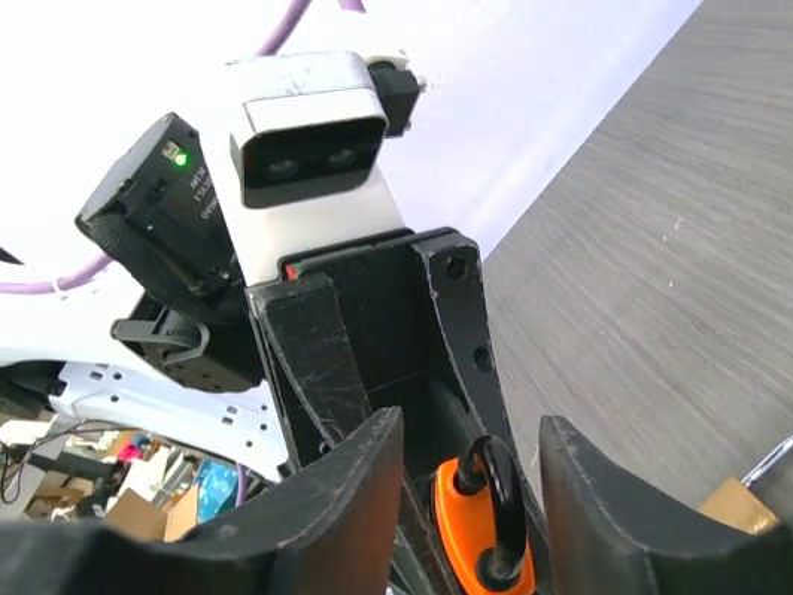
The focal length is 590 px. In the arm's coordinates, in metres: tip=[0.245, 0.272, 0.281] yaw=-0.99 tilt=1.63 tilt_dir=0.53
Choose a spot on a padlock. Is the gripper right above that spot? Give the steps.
Padlock: pixel (734, 506)
Where the gripper would land: (478, 434)
Offset right in the picture ≈ -0.019 m, after correcting for the viewing angle (in raw pixels, the point is right of the landing spot)
Offset up in the picture ≈ 0.088 m, after correcting for the viewing angle (in raw pixels, the point is below the landing spot)
Picture right, in the arm's axes = (cos(yaw), sin(yaw)) = (cos(-0.99), sin(-0.99)) = (0.549, -0.836)
Picture up, in the arm's axes = (-sin(yaw), cos(yaw)) = (0.836, 0.549)
Move = offset right × picture right + offset up × picture up = -0.019 × (0.549, -0.836) + 0.088 × (0.836, 0.549) = (0.063, 0.064) m
Target = tip + move = (0.245, 0.272) + (0.063, 0.064) = (0.308, 0.336) m
Distance to move = √(0.063² + 0.064²) = 0.090 m
Lined up (within 0.02 m)? 0.090 ≥ 0.02, so no
